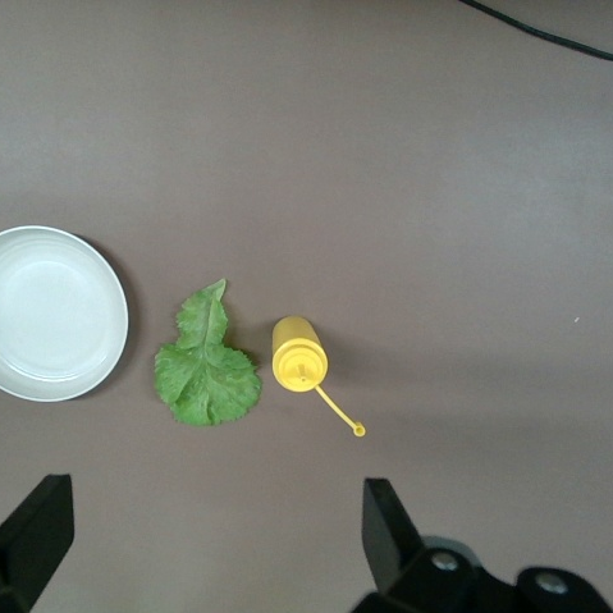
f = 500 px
Along the gripper's pointing direction, the lettuce leaf lies ahead of the fingertips by 391 mm.
In this image, the lettuce leaf sits on the gripper's left.
